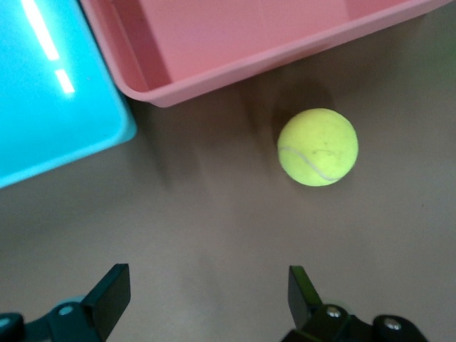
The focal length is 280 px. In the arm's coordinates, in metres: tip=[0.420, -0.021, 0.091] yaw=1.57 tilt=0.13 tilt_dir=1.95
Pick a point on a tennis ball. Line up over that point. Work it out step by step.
Tennis ball: at (317, 142)
Where the gripper would land: (204, 228)
Offset right in the picture: about 0.087 m
Offset up in the picture: about 0.078 m
Picture right, in the arm's axes = (cos(yaw), sin(yaw)) = (cos(1.57), sin(1.57)) = (0.001, 1.000)
Picture up, in the arm's axes = (-sin(yaw), cos(yaw)) = (-1.000, 0.001)
Move = offset right * picture right + offset up * picture up = 0.087 * (0.001, 1.000) + 0.078 * (-1.000, 0.001) = (-0.078, 0.087) m
New position = tip + move = (0.420, -0.021) + (-0.078, 0.087) = (0.342, 0.066) m
Distance to move = sqrt((-0.078)^2 + 0.087^2) = 0.117 m
Already lined up (within 0.02 m)? 0.117 >= 0.02, so no
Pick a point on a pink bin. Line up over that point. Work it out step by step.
Pink bin: at (172, 51)
Where the gripper would land: (204, 228)
Offset right in the picture: about -0.026 m
Offset up in the picture: about 0.161 m
Picture right, in the arm's axes = (cos(yaw), sin(yaw)) = (cos(1.57), sin(1.57)) = (0.001, 1.000)
Picture up, in the arm's axes = (-sin(yaw), cos(yaw)) = (-1.000, 0.001)
Move = offset right * picture right + offset up * picture up = -0.026 * (0.001, 1.000) + 0.161 * (-1.000, 0.001) = (-0.161, -0.026) m
New position = tip + move = (0.420, -0.021) + (-0.161, -0.026) = (0.259, -0.047) m
Distance to move = sqrt((-0.161)^2 + (-0.026)^2) = 0.163 m
Already lined up (within 0.02 m)? 0.163 >= 0.02, so no
